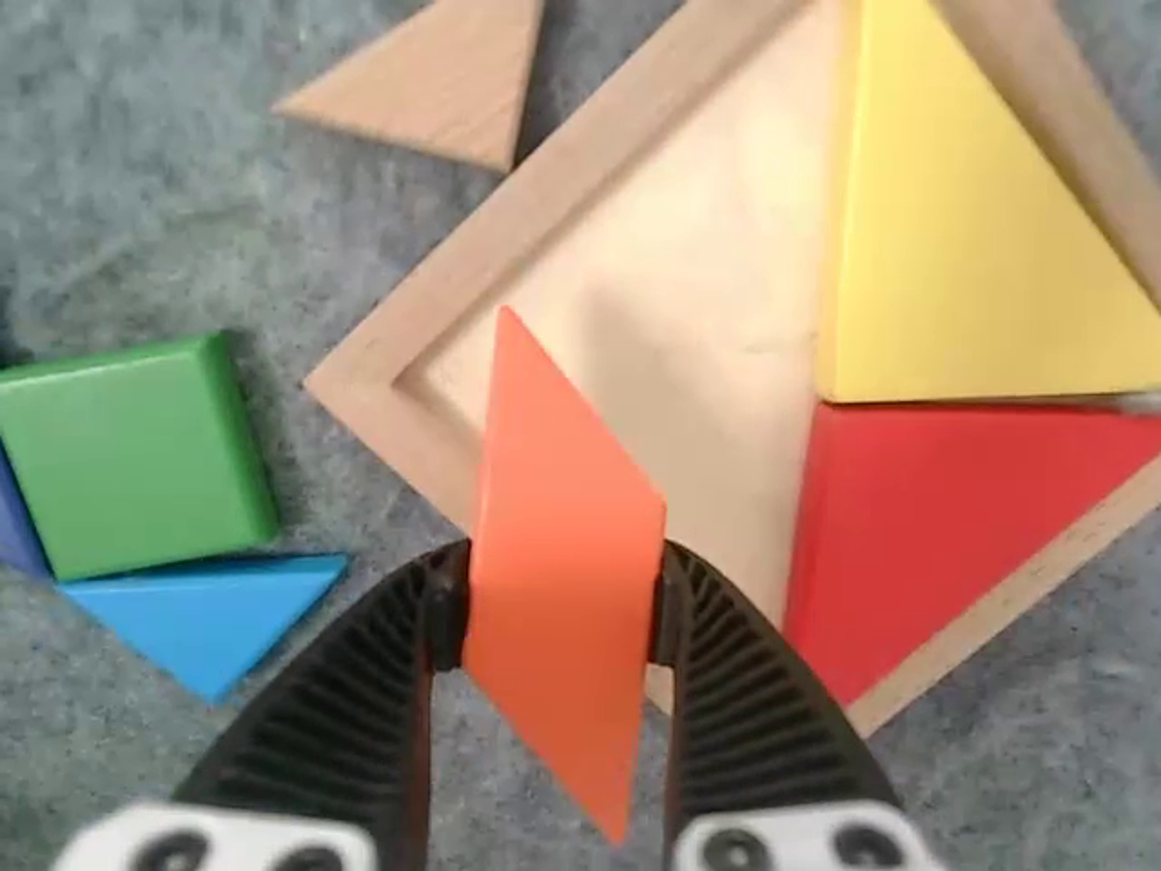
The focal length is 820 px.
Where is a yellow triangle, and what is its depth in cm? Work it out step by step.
Pixel: (962, 236)
Opposite edges: (988, 78), (988, 398)
Apparent size = 398 − 78 = 320 px
True size ≈ 5.3 cm
Distance from the camera = focal length × true size / apparent size = 820 × 5.3 / 320 = 13.6 cm
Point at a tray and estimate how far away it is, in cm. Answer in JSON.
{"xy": [672, 327], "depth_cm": 14.3}
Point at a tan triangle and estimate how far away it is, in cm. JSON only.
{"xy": [445, 82], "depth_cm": 12.2}
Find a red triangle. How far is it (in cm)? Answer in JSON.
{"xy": [944, 527], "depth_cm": 15.3}
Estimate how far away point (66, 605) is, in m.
0.149
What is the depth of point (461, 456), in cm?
14.5
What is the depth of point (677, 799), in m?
0.081
